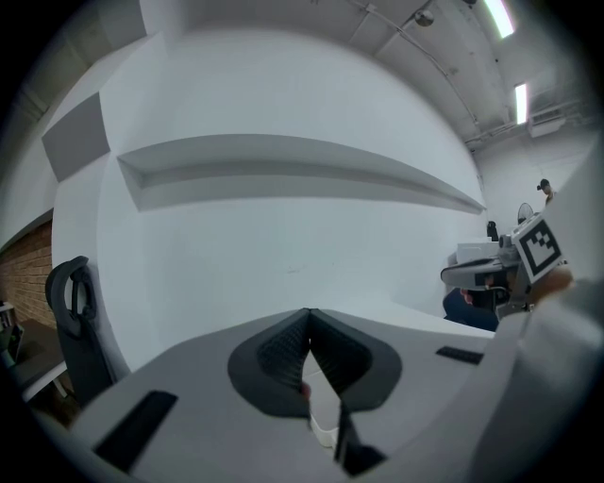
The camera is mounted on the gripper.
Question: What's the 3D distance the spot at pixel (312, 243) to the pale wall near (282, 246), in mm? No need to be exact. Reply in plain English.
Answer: Around 119 millimetres, point to point.

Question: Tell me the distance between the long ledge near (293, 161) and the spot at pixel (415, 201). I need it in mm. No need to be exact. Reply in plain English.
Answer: Best guess: 860 millimetres.

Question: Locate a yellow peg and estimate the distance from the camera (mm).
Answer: I can't see the yellow peg here.

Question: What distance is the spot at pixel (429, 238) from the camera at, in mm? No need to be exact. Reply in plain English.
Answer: 864 millimetres from the camera.

